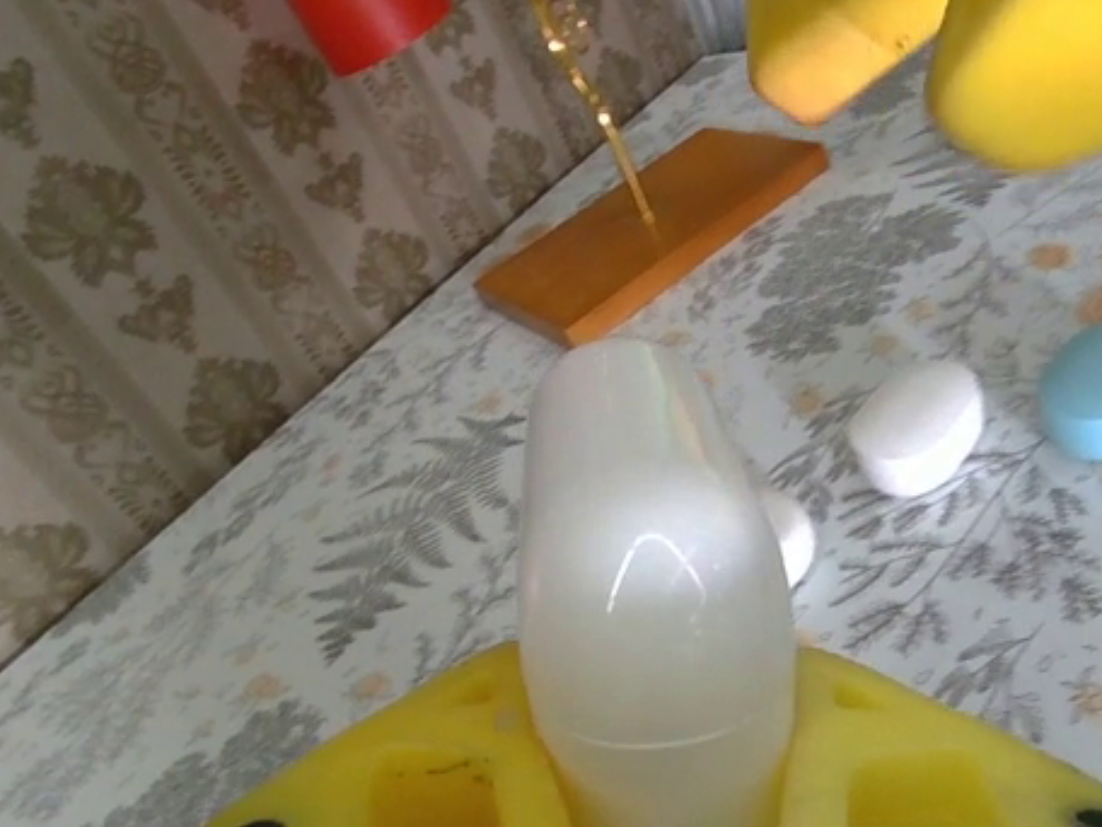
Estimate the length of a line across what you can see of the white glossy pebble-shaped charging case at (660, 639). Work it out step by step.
Actual size: about 2.0 cm
Opposite edges: (520, 639), (793, 639)
Size in the image = 793 - 520 = 273 px
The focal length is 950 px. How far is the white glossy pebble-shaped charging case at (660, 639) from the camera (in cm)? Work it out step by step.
Depth = focal length * actual size / size in the image = 950 * 2.0 / 273 = 7.0 cm
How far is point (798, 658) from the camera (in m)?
0.083
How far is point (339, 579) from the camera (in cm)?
44.3
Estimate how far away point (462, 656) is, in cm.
37.5
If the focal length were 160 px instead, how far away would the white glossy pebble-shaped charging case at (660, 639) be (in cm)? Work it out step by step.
Depth = focal length * actual size / size in the image = 160 * 2.0 / 273 = 1.2 cm
